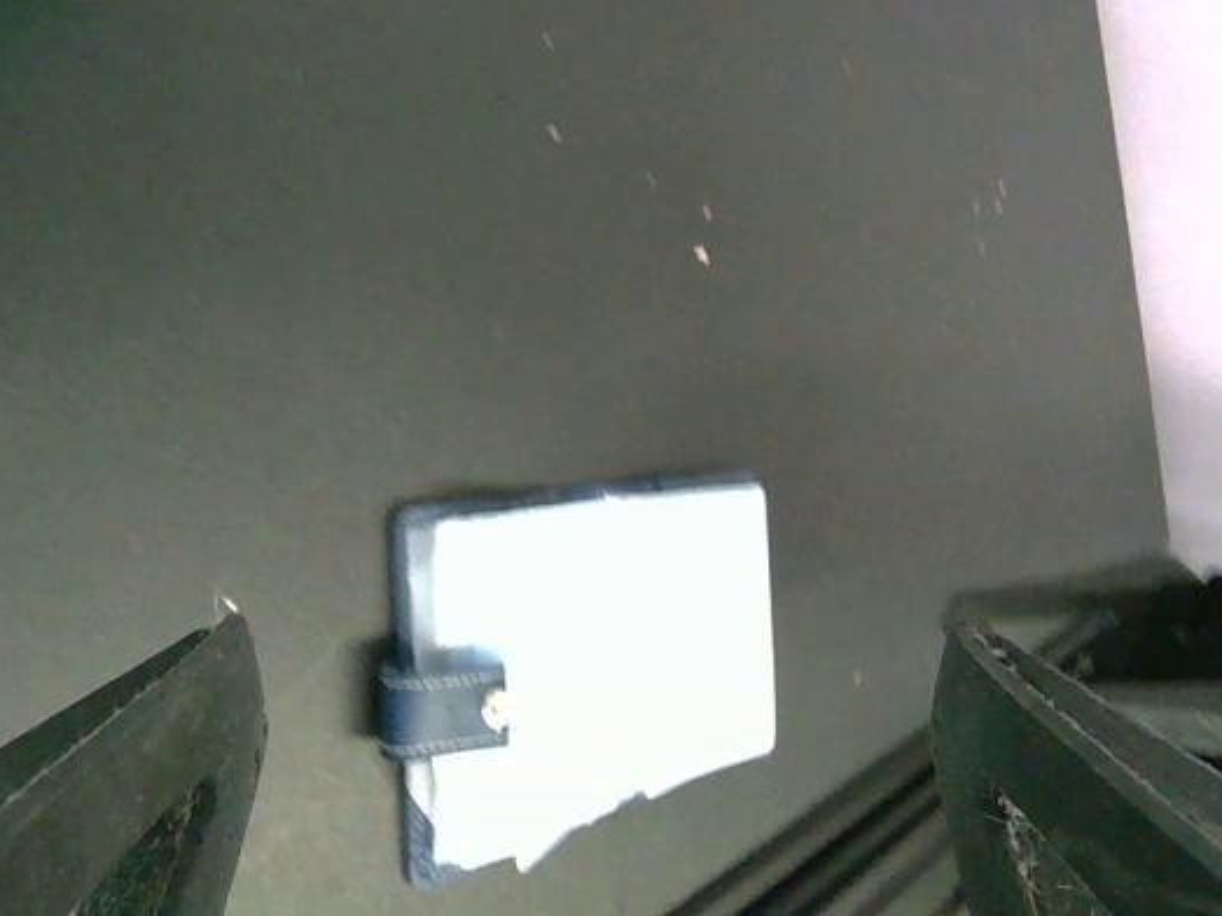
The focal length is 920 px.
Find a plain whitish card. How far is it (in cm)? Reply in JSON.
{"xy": [620, 606], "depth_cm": 30.1}
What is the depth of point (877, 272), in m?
0.44
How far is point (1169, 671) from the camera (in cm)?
28.9
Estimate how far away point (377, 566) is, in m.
0.25
